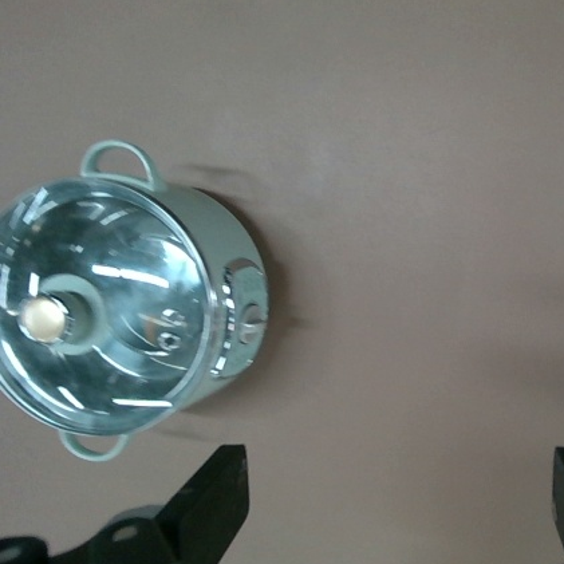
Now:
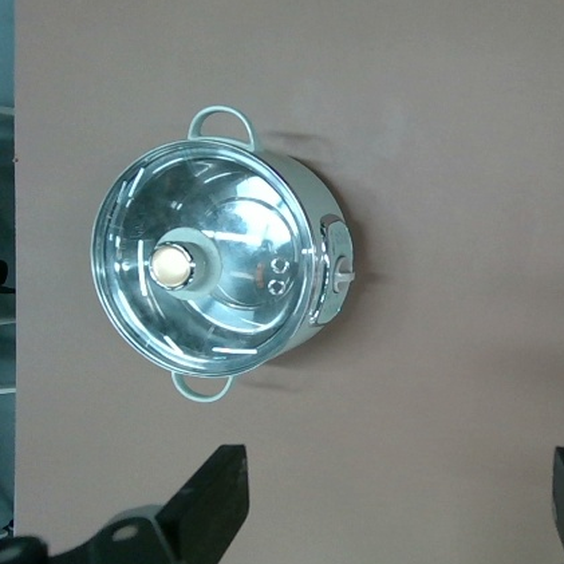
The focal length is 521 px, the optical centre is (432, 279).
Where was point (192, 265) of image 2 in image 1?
[69, 318]
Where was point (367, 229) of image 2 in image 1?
[290, 270]
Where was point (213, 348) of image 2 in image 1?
[114, 400]
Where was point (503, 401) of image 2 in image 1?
[432, 456]
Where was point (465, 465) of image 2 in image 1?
[392, 524]
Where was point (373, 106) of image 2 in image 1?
[296, 140]
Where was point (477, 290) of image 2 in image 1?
[405, 337]
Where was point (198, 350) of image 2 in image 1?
[93, 403]
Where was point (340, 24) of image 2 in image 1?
[263, 53]
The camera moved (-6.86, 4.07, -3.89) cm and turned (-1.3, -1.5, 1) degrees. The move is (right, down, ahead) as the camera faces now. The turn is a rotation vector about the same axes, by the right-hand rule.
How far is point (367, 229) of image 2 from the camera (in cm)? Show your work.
Same point in image 1: (290, 270)
Lens distortion: small
Corrected for the turn = (290, 270) rotated by (1.3, 1.5, -1) degrees = (304, 261)
Disparity in x = 304 − 367 = -63 px
Pixels from centre = 304 − 432 = -128 px
Depth = (focal length × move right − pixels from centre × move ahead) ÷ disparity = (521 × (-6.86) − (-128) × (-3.89)) ÷ (-63) = (-3574.06 − 497.92) ÷ (-63) = -4071.98 ÷ (-63) = 64.6 cm
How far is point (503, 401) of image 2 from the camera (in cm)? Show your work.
Same point in image 1: (432, 456)
Lens distortion: small
Corrected for the turn = (432, 456) rotated by (1.3, 1.5, -1) degrees = (449, 443)
Disparity in x = 449 − 503 = -54 px
Pixels from centre = 449 − 432 = 17 px
Depth = (focal length × move right − pixels from centre × move ahead) ÷ disparity = (521 × (-6.86) − 17 × (-3.89)) ÷ (-54) = (-3574.06 − (-66.13)) ÷ (-54) = -3507.93 ÷ (-54) = 65.0 cm
